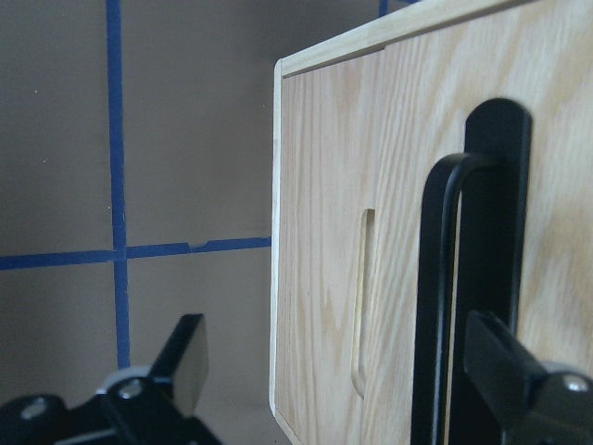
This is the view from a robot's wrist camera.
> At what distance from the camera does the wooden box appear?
It's 25.9 cm away.
